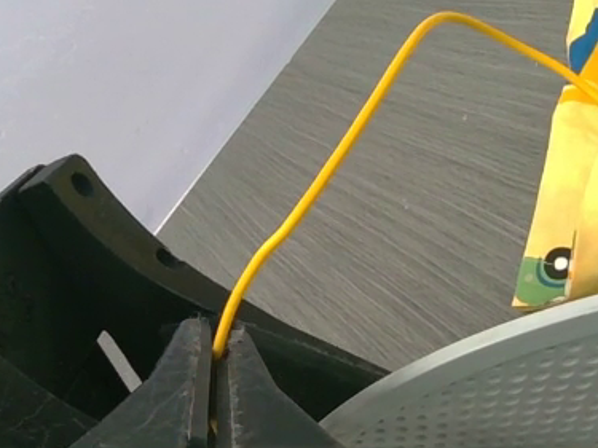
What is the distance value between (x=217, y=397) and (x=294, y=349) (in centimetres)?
8.0

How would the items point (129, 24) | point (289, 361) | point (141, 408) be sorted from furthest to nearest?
1. point (129, 24)
2. point (289, 361)
3. point (141, 408)

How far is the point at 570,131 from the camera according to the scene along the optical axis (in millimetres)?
388

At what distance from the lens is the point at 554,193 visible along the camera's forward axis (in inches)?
14.80

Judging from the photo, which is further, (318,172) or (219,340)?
(318,172)

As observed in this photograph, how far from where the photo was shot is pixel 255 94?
73.3 cm

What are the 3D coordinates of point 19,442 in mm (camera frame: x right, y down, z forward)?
(-55, 43, 129)

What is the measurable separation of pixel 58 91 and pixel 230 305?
1.943 feet

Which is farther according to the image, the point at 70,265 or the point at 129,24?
the point at 129,24

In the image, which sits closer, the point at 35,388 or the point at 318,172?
the point at 35,388

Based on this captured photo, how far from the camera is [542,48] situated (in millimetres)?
468

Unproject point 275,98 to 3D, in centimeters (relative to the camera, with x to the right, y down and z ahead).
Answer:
(-2.5, -12.3, 68.4)

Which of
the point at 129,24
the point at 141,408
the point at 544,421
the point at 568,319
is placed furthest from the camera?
the point at 129,24

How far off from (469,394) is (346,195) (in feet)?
1.273

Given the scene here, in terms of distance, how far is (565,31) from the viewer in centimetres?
46.3

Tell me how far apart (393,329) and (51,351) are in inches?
10.96

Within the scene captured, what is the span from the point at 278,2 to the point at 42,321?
65.7cm

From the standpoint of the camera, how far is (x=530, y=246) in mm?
375

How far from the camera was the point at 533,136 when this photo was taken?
434mm

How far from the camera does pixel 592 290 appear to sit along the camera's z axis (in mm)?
333

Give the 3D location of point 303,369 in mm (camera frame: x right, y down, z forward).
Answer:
(1, 39, 182)

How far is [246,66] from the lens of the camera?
0.783 meters

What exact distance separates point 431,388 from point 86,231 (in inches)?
3.82
